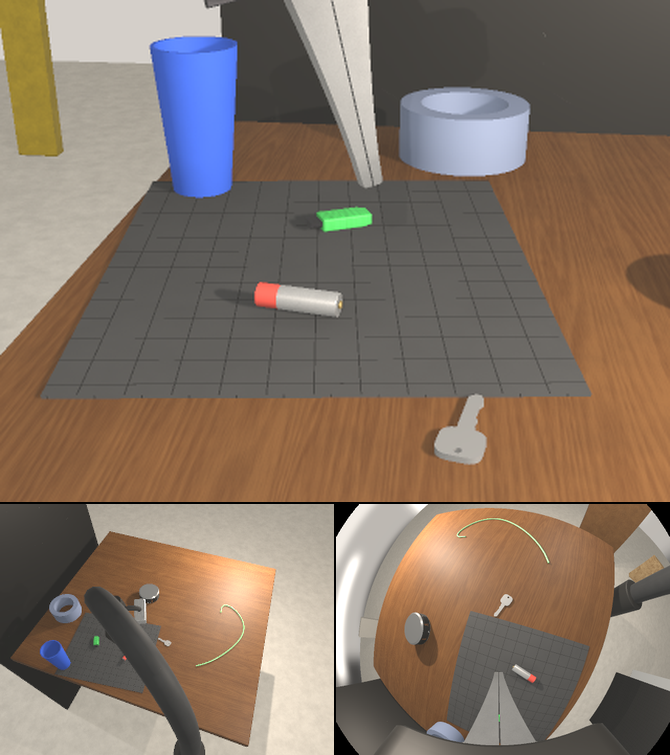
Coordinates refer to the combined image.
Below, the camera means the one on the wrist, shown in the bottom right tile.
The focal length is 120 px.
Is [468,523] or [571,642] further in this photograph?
[468,523]

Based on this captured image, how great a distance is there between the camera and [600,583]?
211 millimetres

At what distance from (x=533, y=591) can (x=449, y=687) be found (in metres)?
0.302

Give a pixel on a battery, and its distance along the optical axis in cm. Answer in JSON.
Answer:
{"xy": [524, 673], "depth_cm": 21.4}

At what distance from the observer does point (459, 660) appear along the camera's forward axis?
251mm

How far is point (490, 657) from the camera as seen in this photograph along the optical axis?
0.240 metres

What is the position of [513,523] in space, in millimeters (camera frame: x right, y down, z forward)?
(32, -318, 254)

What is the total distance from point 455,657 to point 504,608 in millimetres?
157

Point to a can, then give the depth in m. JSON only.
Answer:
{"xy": [417, 629], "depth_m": 0.240}

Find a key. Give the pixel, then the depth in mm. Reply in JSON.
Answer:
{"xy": [504, 603], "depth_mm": 242}

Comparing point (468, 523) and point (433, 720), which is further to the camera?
point (468, 523)

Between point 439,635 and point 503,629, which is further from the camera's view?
point 439,635

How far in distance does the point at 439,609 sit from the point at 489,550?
0.658ft

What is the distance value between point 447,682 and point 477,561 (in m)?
0.312

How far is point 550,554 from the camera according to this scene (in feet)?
0.775

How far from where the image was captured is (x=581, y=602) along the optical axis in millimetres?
219

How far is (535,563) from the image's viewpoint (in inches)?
9.47

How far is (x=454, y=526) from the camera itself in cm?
29.6

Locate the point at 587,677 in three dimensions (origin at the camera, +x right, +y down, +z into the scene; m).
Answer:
(0.191, 0.108, 0.205)

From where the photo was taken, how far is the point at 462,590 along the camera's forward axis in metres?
0.263
